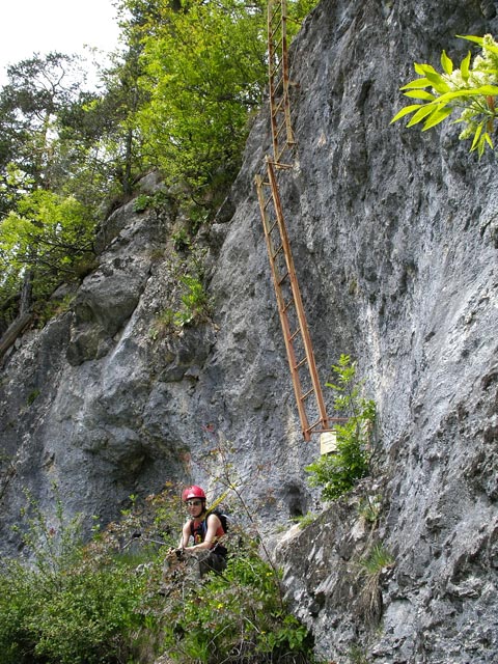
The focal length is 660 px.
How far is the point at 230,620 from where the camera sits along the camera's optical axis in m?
5.30

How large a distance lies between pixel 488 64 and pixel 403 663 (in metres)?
3.17

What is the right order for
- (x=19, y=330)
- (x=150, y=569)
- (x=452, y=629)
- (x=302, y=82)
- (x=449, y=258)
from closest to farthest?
(x=452, y=629)
(x=449, y=258)
(x=150, y=569)
(x=302, y=82)
(x=19, y=330)

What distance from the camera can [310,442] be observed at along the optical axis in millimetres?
7891

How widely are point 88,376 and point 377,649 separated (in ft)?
28.4

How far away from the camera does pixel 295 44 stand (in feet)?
33.5

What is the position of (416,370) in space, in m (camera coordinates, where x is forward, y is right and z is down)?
(5.07, 1.28, 0.30)

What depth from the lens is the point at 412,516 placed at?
404cm

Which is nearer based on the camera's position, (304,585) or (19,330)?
(304,585)

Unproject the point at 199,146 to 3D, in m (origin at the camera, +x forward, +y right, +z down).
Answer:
(12.02, -0.90, -3.36)

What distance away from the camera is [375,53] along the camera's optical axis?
6777 mm

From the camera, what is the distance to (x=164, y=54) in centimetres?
1242

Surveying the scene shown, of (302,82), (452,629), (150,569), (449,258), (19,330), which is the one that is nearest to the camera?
(452,629)

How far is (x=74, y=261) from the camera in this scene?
14.6m

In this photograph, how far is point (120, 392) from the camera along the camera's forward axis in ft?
35.7

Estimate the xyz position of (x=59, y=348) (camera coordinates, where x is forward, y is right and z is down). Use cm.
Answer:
(1322, -378, 32)

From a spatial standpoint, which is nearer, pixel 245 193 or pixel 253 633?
pixel 253 633

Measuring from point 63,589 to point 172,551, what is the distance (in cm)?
205

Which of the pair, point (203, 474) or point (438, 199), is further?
point (203, 474)

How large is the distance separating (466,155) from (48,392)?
10.0m

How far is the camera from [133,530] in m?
9.73

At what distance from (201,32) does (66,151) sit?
18.5 ft

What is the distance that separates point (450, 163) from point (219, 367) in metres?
5.35
